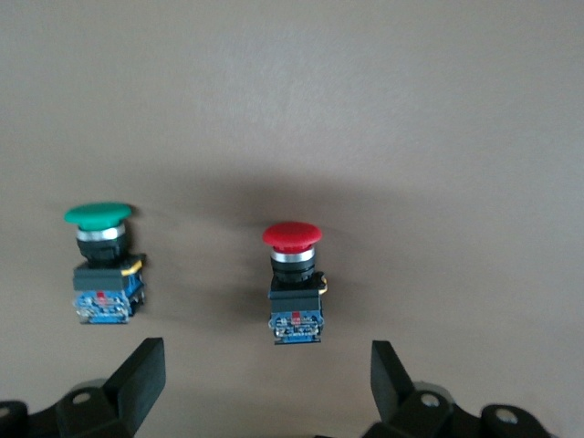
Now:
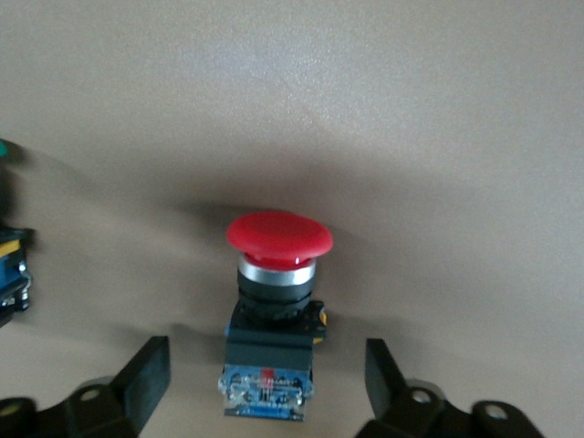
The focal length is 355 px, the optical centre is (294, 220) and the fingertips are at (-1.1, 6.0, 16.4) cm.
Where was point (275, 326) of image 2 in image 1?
[297, 286]
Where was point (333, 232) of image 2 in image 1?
[324, 229]
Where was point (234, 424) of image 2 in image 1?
[281, 350]
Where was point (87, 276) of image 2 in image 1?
[179, 277]
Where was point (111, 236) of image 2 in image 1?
[191, 250]
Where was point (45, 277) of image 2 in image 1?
[153, 282]
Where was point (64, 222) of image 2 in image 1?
[162, 247]
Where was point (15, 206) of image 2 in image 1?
[134, 241]
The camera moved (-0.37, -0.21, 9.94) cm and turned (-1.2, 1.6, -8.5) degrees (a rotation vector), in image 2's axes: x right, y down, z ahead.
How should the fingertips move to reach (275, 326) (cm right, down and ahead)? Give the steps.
Match in image 1: (297, 286)
Lens distortion: small
Without the rotation = (297, 286) rotated by (1.2, -1.6, 8.5) degrees = (278, 277)
Shift in y = 277 - 326 = -49 px
Pixels from centre = 277 - 220 = 57 px
Depth = (focal length * move down - pixels from centre * move ahead) / shift = (355 * (-0.21) - 57 * 9.94) / (-49) = (-74.55 - 566.58) / (-49) = -641.13 / (-49) = 13.1 cm
Right of the camera = (x - centre x) * depth / focal length = (275 - 294) * 13.1 / 355 = -0.7 cm
Down from the camera = (y - centre y) * depth / focal length = (326 - 220) * 13.1 / 355 = 3.9 cm
Offset = (right, down, depth) - fingertips = (-0.7, 3.9, 13.1) - (-1.1, 6.0, 16.4) = (0.4, -2.1, -3.3) cm
Is that point where the fingertips would close? no
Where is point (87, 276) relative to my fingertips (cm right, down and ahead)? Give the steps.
Match in image 1: (179, 277)
Lens distortion: small
Without the rotation = (179, 277) rotated by (1.2, -1.6, 8.5) degrees = (162, 251)
Shift in x = 162 - 87 = 75 px
Pixels from centre = 162 - 294 = -132 px
Depth = (focal length * move right - pixels from centre * move ahead) / shift = (355 * (-0.37) - (-132) * 9.94) / 75 = (-131.35 - (-1312.08)) / 75 = 1180.73 / 75 = 15.7 cm
Right of the camera = (x - centre x) * depth / focal length = (87 - 294) * 15.7 / 355 = -9.2 cm
Down from the camera = (y - centre y) * depth / focal length = (276 - 220) * 15.7 / 355 = 2.5 cm
Offset = (right, down, depth) - fingertips = (-9.2, 2.5, 15.7) - (-1.1, 6.0, 16.4) = (-8.1, -3.5, -0.7) cm
Is that point where the fingertips would close? no
